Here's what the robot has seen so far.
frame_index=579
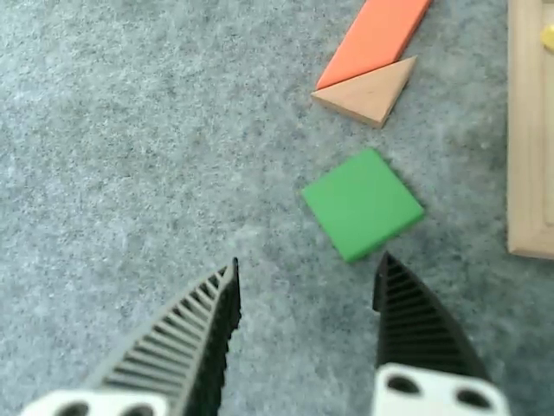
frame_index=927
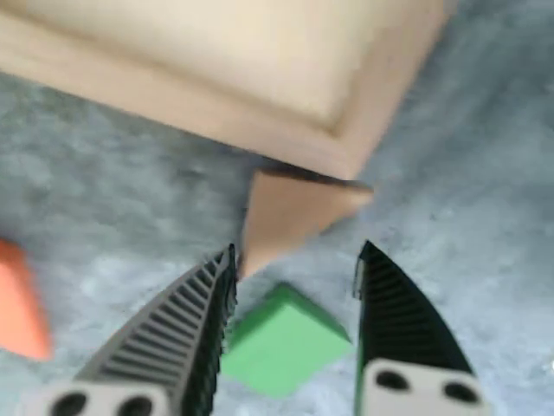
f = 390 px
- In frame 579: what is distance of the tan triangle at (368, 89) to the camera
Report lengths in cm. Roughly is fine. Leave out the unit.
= 16
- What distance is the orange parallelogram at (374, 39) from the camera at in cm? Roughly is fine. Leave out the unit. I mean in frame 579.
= 16
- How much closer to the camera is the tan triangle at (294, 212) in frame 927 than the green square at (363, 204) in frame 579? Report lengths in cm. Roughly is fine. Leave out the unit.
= 3
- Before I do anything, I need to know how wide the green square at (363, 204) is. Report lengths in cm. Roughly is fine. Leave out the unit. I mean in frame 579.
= 3
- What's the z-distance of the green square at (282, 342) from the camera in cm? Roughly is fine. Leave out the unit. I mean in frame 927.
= 14
